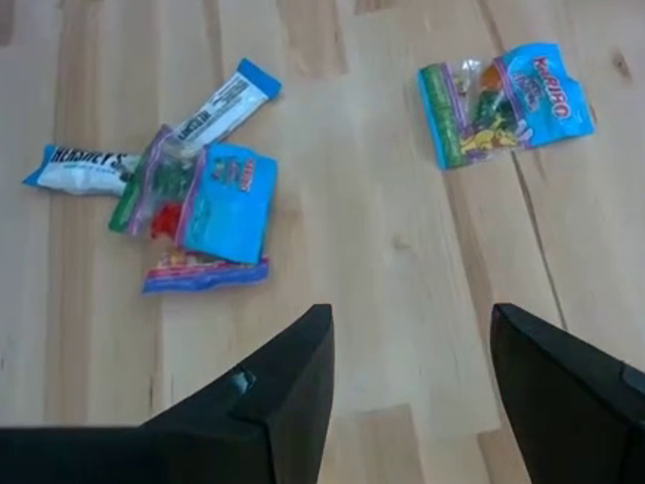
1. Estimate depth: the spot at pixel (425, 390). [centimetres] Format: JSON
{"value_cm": 24.5}
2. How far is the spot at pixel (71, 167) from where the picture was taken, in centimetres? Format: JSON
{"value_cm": 32.6}
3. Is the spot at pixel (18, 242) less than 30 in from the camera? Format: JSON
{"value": true}
